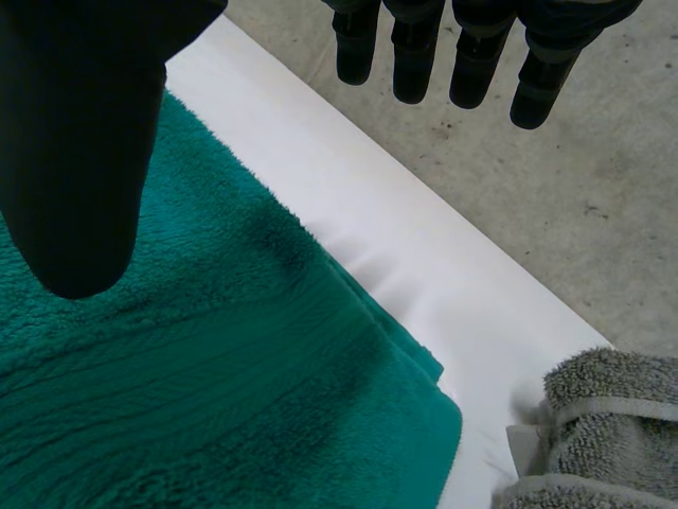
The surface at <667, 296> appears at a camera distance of 41.9 cm.
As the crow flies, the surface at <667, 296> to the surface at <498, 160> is 21.8 cm.
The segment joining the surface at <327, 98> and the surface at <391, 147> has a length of 9.9 cm.
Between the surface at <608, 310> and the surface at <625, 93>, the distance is 22.3 cm.
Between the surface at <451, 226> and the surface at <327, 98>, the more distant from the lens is the surface at <327, 98>.
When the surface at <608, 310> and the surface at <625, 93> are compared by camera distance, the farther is the surface at <608, 310>.
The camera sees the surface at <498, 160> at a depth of 45.0 cm.
